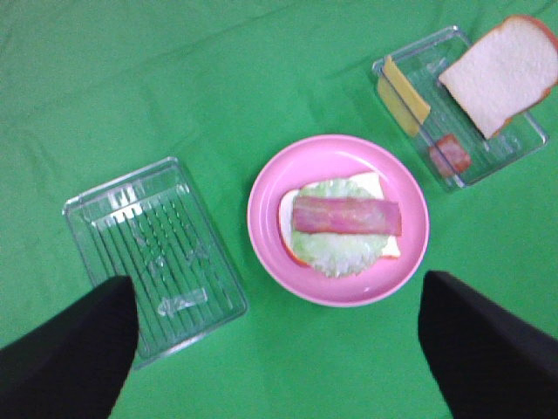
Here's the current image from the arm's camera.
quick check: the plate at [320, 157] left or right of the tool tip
right

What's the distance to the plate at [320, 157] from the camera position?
53.7 centimeters

